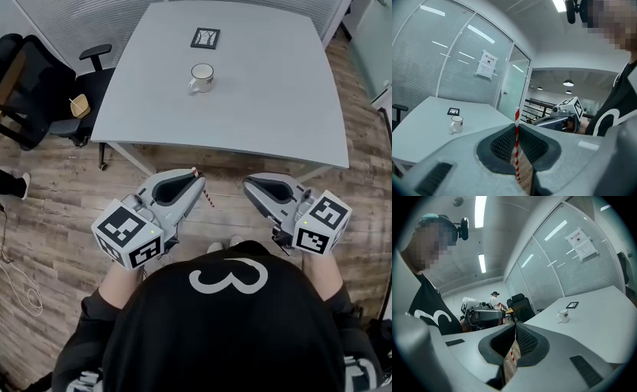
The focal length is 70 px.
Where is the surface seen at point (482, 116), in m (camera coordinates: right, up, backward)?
(-0.366, -0.214, -0.739)

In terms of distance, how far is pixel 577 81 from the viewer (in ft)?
11.444

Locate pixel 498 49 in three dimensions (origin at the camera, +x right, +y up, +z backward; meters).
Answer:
(-0.347, 1.019, -1.232)

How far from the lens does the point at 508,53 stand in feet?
4.632

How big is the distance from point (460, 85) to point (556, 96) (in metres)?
6.185

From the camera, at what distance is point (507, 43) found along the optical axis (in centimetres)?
133.1

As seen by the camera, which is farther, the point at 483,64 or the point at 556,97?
the point at 556,97

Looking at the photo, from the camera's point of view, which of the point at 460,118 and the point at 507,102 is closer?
the point at 460,118

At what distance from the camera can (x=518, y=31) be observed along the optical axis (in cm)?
140.7

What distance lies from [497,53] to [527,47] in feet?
3.830

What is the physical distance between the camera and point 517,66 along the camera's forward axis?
1953mm

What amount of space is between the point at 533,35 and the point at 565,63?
1.602 m

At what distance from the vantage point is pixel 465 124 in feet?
1.587

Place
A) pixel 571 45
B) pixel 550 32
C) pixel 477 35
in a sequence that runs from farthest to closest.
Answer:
1. pixel 550 32
2. pixel 571 45
3. pixel 477 35

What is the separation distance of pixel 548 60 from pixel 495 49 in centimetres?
172.3

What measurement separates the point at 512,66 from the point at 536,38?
168.0cm

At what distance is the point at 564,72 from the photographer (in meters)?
3.353

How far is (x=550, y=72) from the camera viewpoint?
389.4 cm

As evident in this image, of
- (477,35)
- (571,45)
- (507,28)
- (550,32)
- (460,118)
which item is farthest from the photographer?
(550,32)

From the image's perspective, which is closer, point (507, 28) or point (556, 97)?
point (507, 28)

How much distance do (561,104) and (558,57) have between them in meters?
2.336

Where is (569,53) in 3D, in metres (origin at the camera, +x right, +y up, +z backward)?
(1.722, 1.345, -1.473)

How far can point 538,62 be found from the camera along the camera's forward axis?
83.68 inches
